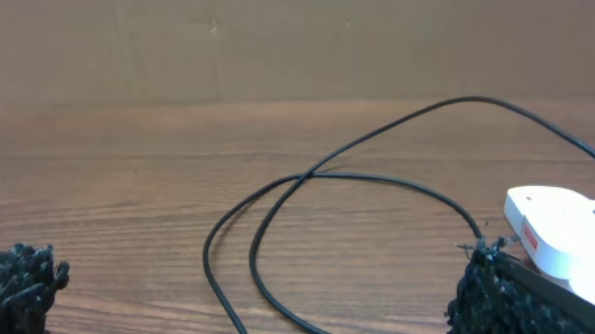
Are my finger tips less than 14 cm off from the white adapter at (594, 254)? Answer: No.
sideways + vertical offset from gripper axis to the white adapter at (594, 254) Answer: Right 20.9 cm and down 11.9 cm.
